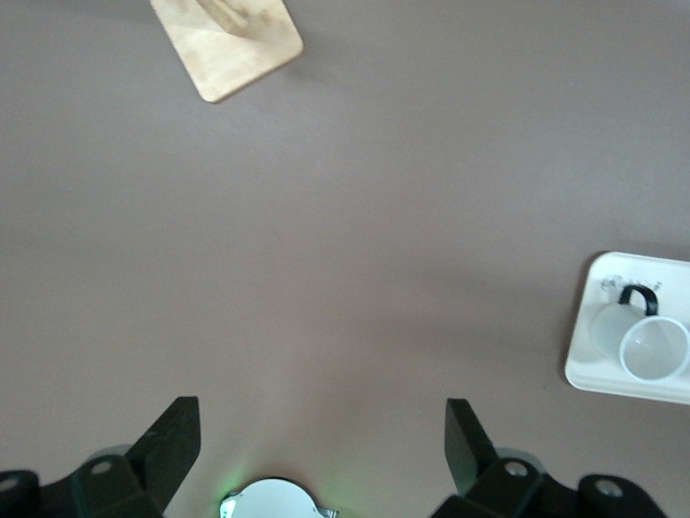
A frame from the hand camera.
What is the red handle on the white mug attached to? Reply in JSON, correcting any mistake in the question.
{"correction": "the handle is black, not red", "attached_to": "the side of the white mug"}
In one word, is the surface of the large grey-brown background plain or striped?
Plain
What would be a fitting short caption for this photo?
Gripper above a mug on a tray
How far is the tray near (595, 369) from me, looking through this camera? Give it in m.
~0.655 m
